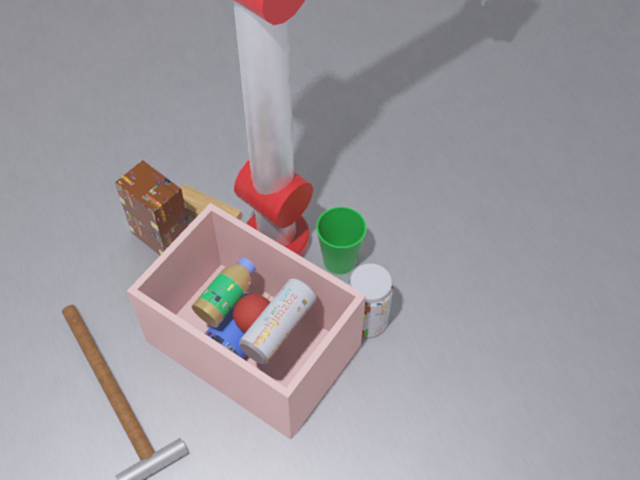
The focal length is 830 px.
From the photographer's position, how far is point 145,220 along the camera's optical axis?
141.1 cm

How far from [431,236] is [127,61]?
0.753 metres

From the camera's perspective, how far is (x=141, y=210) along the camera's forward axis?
1.390 metres

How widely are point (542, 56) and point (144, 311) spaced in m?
1.023

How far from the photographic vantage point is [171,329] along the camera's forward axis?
126.0 centimetres

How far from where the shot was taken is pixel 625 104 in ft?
5.564

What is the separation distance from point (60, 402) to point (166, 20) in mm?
893

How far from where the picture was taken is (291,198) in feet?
4.363

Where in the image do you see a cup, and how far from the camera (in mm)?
(340, 234), 1472 mm

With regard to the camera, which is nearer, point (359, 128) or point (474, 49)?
point (359, 128)

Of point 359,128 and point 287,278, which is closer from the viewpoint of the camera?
point 287,278

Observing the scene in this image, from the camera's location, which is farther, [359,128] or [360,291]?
[359,128]

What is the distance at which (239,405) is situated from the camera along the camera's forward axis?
133.5cm

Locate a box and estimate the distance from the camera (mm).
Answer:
(152, 206), 1361 mm

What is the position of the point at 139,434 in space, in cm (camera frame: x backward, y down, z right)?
(-128.2, 30.0, -27.8)

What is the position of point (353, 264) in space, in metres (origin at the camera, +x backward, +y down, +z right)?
(-1.454, 0.043, 0.059)

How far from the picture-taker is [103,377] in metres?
1.333

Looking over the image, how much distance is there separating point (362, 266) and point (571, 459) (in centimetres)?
44.1

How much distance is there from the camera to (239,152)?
1622 mm
